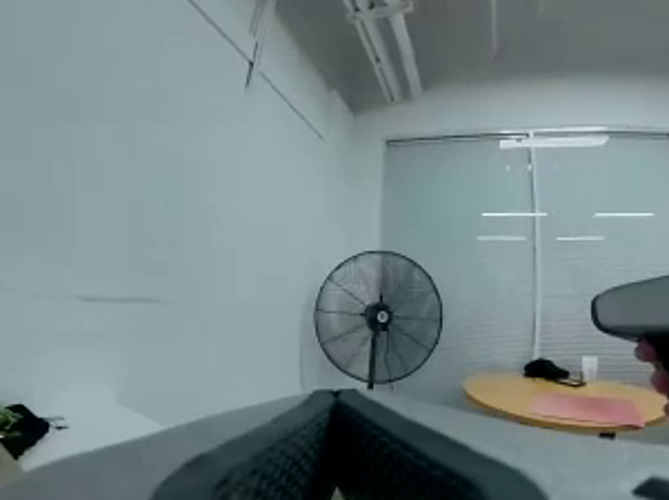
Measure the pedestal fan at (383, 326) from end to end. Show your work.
True span: about 83.3 cm
Edge pixels: (349, 259), (407, 374)
Apparent span = sqrt((407 - 349)^2 + (374 - 259)^2) = 129 px
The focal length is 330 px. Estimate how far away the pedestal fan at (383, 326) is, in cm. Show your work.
Depth = focal length * true span / apparent span = 330 * 83.3 / 129 = 213.1 cm
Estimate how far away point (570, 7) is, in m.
2.24
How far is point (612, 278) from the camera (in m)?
1.83
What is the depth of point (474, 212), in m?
2.28
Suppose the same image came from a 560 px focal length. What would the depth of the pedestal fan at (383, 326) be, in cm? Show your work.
Depth = focal length * true span / apparent span = 560 * 83.3 / 129 = 361.6 cm
